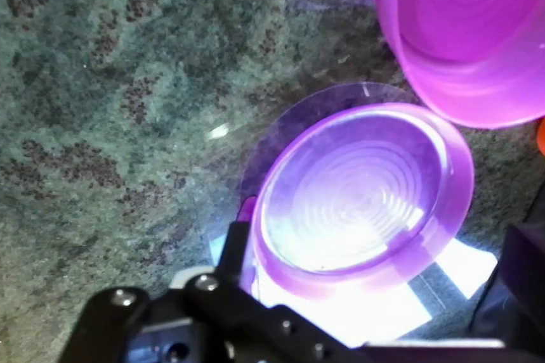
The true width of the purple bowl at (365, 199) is 179 millimetres.
